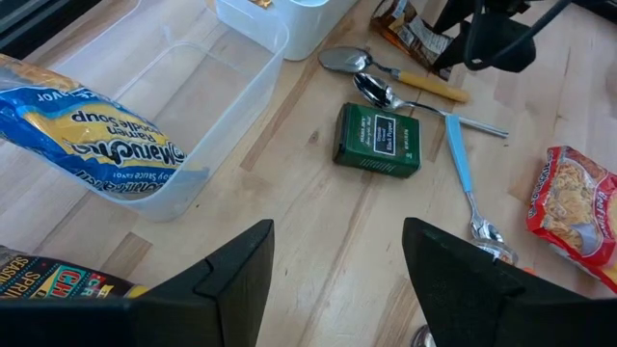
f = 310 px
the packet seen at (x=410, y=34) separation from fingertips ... 36.7 cm
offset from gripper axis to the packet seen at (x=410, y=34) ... right 11.5 cm, up 9.1 cm
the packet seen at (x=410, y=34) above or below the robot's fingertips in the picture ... above
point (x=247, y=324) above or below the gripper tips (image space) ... below
